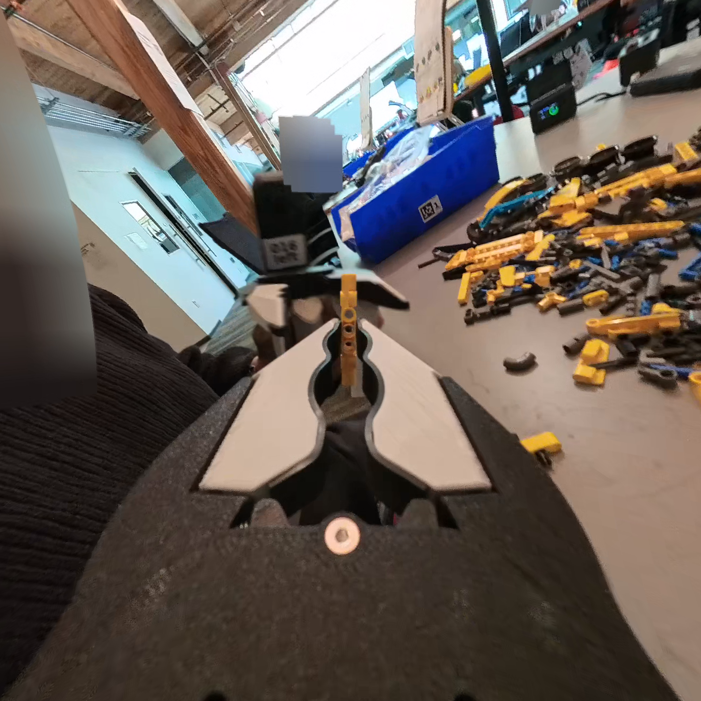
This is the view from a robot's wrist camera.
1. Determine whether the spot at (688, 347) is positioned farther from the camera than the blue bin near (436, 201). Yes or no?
no
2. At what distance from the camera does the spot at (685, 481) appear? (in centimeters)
around 13.2 centimeters
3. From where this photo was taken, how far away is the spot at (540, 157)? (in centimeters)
around 51.4 centimeters
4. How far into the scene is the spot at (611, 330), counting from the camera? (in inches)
around 7.7 inches
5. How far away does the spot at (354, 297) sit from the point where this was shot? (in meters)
around 0.137 meters
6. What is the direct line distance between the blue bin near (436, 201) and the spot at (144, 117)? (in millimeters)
around 6350 millimeters
